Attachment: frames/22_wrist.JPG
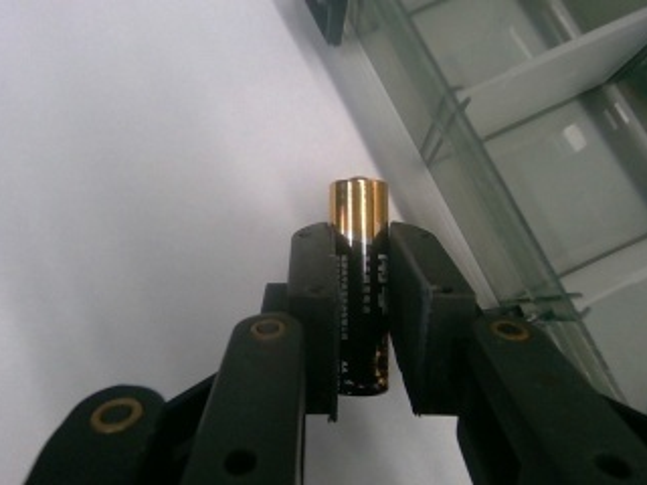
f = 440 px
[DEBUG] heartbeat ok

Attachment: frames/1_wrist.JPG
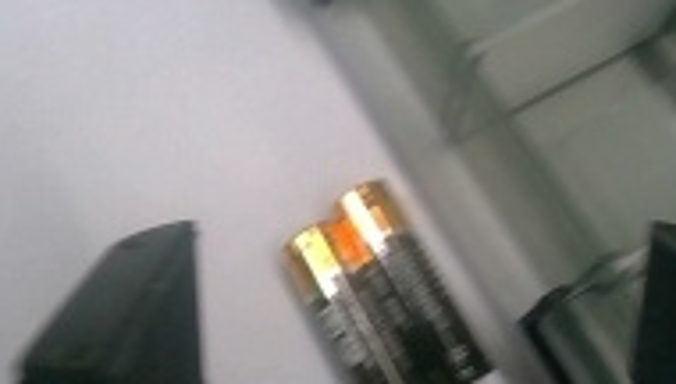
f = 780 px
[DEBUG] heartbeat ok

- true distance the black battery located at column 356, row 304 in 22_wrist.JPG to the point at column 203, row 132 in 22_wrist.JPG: 8.3 centimetres.
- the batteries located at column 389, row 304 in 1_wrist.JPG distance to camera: 16.1 centimetres.
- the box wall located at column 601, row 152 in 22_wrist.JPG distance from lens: 13.1 centimetres.
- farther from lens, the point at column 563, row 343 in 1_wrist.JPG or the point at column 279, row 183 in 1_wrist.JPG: The point at column 279, row 183 in 1_wrist.JPG.
